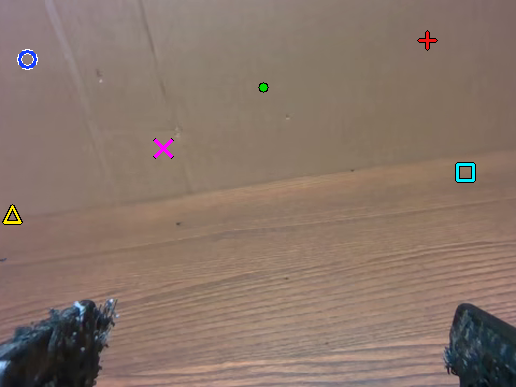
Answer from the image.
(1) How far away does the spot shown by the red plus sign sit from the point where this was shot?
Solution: I'd say 52.4 centimetres.
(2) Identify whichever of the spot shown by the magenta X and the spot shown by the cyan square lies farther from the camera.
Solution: The spot shown by the magenta X is farther.
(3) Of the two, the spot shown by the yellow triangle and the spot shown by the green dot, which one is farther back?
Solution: My answer is the spot shown by the yellow triangle.
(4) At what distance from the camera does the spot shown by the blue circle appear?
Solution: Approximately 57.4 centimetres.
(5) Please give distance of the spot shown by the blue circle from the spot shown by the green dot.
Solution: That's roughly 37.7 centimetres.
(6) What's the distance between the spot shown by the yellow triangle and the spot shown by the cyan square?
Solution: Roughly 82.0 centimetres in a straight line.
